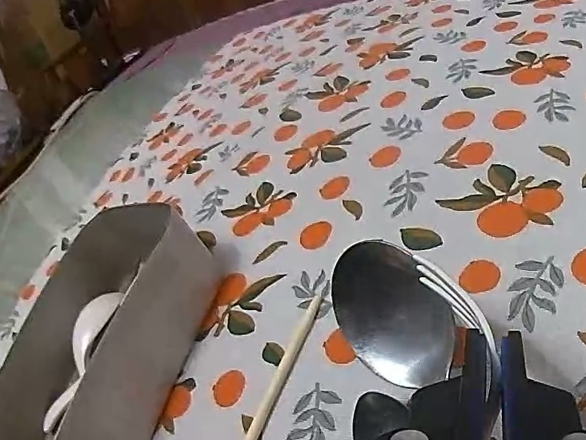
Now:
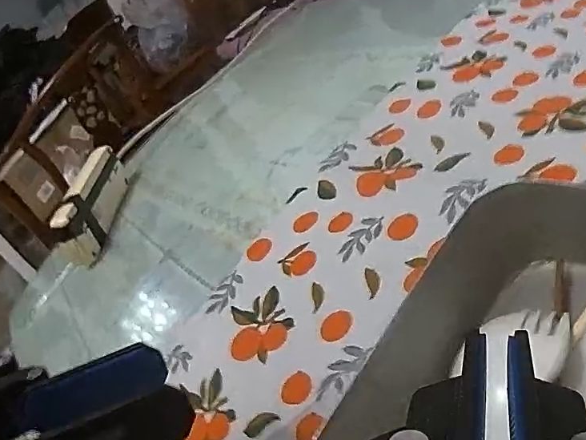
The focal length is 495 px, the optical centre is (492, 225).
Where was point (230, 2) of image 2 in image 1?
[53, 93]
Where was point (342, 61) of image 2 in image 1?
[100, 145]
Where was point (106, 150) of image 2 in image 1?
out of view
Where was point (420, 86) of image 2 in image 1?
[130, 158]
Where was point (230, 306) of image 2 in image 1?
[11, 333]
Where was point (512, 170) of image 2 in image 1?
hidden
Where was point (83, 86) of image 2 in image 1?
out of view
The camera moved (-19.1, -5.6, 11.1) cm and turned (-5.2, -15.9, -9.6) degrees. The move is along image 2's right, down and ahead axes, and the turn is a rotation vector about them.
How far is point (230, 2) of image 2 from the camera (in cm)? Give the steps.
Match in image 1: (53, 93)
Lens distortion: too large to triangulate
Estimated depth ≈ 145.1 cm
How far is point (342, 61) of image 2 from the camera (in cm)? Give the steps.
Match in image 1: (100, 145)
Lens distortion: too large to triangulate
Estimated depth ≈ 55.1 cm
